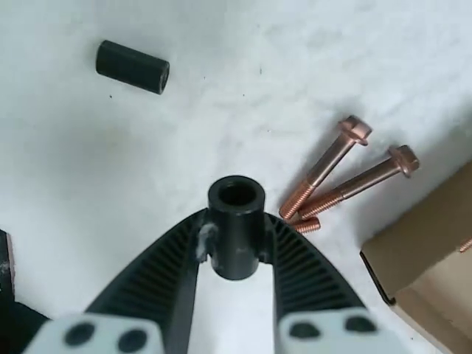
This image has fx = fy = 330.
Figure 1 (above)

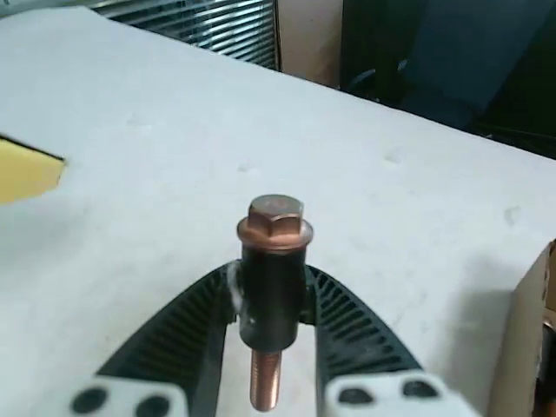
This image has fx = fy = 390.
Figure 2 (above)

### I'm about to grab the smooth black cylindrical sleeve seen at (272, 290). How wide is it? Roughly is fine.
Approximately 18 millimetres.

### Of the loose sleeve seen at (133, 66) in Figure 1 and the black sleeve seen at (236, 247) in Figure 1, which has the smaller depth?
The black sleeve.

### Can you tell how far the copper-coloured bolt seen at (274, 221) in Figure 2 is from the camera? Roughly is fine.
Approximately 106 millimetres.

